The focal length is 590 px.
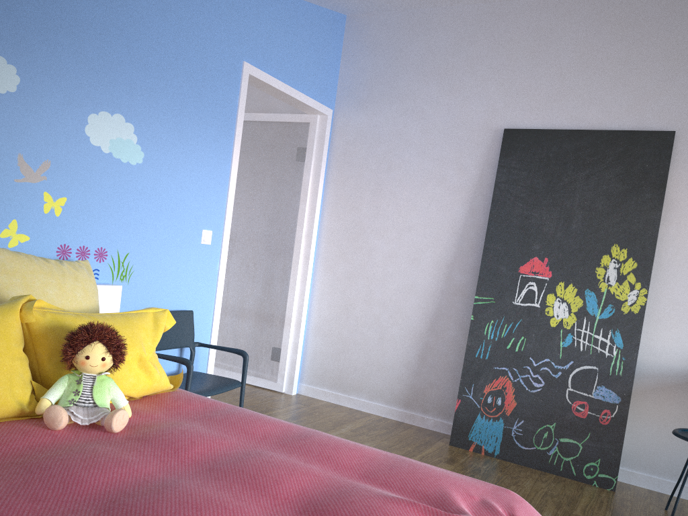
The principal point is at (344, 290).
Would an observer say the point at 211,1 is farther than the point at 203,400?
Yes

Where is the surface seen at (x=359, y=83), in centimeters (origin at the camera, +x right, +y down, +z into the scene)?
(11, -150, 430)

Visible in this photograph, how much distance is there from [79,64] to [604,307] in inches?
116

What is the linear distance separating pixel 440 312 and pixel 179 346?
5.67 feet

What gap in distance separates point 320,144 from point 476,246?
138 centimetres

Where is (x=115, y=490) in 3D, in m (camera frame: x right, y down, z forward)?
(-0.55, 0.48, 1.42)

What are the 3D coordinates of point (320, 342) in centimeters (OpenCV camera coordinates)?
(-17, 39, 443)

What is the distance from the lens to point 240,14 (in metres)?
3.39

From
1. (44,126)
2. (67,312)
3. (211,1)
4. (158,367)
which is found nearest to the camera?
(67,312)

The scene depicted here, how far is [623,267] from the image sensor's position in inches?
132

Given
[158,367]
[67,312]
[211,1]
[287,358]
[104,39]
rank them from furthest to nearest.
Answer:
[287,358], [211,1], [104,39], [158,367], [67,312]

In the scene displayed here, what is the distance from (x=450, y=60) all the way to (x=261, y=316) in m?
2.26

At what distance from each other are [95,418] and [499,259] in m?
2.60

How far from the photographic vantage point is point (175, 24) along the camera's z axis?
2.98m

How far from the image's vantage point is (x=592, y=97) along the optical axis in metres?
3.54

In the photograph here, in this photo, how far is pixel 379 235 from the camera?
4208 millimetres

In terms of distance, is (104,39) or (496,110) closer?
(104,39)

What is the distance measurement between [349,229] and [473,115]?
1157mm

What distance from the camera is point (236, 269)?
4.64m

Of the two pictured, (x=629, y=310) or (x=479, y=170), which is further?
(x=479, y=170)

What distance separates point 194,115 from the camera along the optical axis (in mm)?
3189

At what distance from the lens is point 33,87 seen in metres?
2.40

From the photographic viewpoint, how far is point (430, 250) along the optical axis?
159 inches
